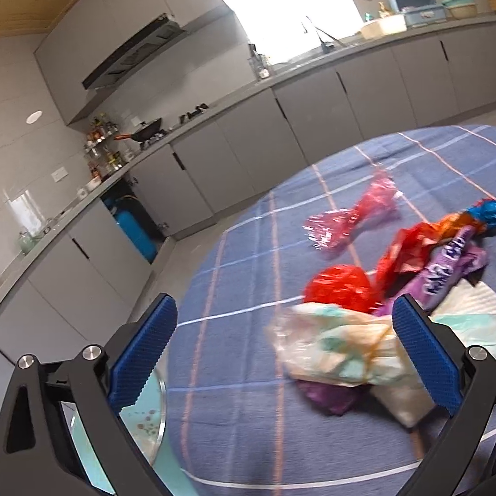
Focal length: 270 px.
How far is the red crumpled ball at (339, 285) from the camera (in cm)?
21.9
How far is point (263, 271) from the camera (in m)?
0.331
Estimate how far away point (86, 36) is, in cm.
144.5
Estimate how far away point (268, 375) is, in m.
0.203
